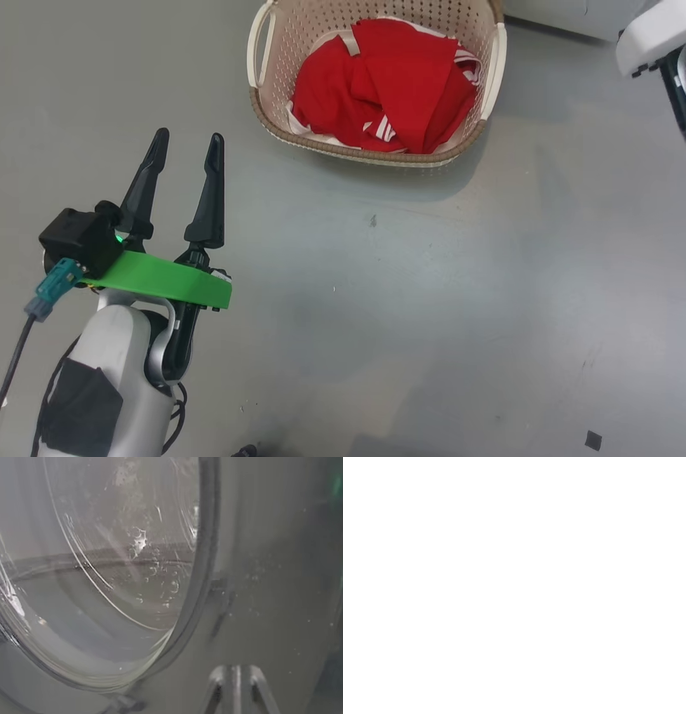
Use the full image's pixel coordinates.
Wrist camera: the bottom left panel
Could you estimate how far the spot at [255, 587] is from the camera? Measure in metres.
0.161 metres

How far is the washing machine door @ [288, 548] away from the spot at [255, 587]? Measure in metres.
0.020 metres

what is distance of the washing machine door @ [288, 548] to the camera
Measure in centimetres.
14.9 centimetres

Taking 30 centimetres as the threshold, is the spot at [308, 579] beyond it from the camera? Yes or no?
no

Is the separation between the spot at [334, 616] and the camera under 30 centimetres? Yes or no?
yes

